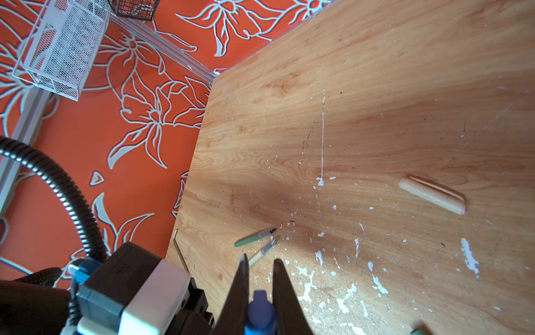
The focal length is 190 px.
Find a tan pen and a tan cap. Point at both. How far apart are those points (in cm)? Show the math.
Tan pen: at (262, 250), depth ≈ 34.8 cm
Tan cap: at (432, 195), depth ≈ 20.2 cm
Gap across the image ≈ 22.0 cm
Depth gap = 34.8 - 20.2 = 14.6 cm
Distance = sqrt(gap across the image^2 + depth gap^2) = sqrt(22.0^2 + 14.6^2) = 26.4 cm
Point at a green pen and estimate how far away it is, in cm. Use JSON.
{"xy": [254, 236], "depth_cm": 37.5}
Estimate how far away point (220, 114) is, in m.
0.66
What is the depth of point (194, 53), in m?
0.72
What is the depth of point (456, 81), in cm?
22.1
